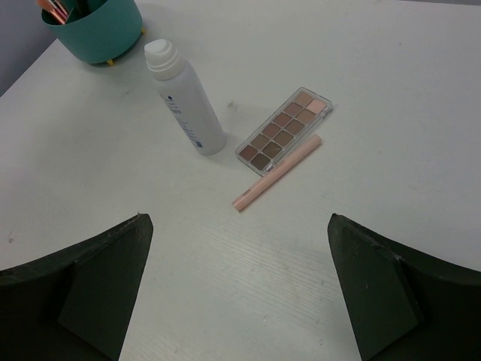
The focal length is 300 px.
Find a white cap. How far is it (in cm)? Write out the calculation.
Position in the image: (166, 63)
Edge pixels: (149, 68), (176, 48)
Size in pixels = sqrt((176 - 149)**2 + (68 - 48)**2) = 34 px
Physical size ~ 3.0 cm
Distance from the camera = focal length * physical size / size in pixels = 300 * 3.0 / 34 = 26.5 cm
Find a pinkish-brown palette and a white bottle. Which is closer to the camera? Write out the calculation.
Pinkish-brown palette: pixel (306, 108), depth ~ 37.8 cm
White bottle: pixel (177, 84), depth ~ 28.3 cm
Comparison: 28.3 < 37.8
Closer: white bottle
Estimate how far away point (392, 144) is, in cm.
33.0
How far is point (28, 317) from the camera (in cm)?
6.4
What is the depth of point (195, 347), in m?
0.282
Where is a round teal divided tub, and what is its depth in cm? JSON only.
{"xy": [99, 37], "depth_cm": 47.6}
